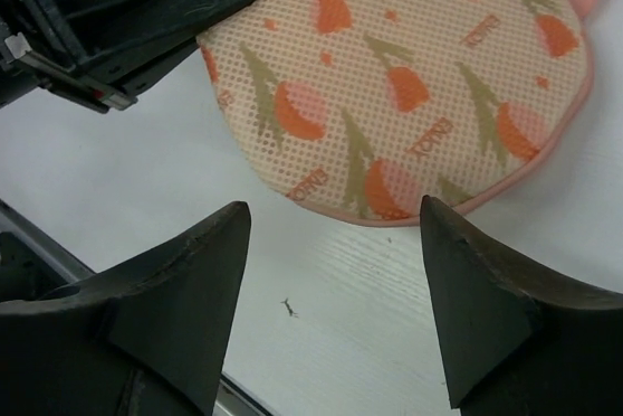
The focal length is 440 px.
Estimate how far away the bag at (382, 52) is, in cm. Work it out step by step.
Physical size ≈ 17.9 cm
Edge pixels: (202, 52), (587, 52)
Size in pixels = 587 - 202 = 385 px
Distance = focal length · physical size / size in pixels = 440 · 17.9 / 385 = 20.5 cm
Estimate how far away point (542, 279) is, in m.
0.080
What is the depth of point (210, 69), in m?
0.199
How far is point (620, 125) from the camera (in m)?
0.213
